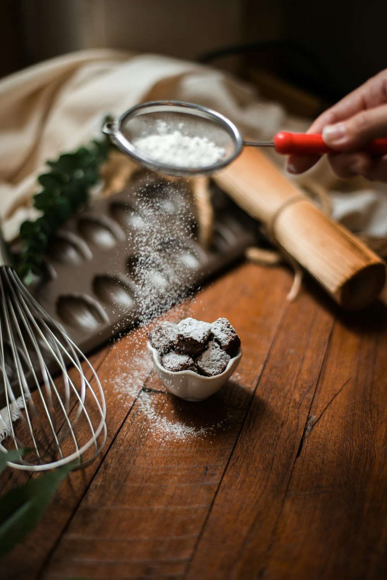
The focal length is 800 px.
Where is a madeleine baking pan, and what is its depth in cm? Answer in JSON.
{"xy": [135, 258], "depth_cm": 68.5}
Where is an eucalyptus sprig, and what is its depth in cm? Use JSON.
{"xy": [58, 202], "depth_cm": 82.2}
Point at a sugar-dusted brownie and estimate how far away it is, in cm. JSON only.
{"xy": [192, 336], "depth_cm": 63.5}
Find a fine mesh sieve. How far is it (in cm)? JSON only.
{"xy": [171, 124], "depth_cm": 78.0}
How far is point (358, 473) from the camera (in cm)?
63.3
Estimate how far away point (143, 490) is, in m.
0.613
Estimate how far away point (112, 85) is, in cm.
92.4
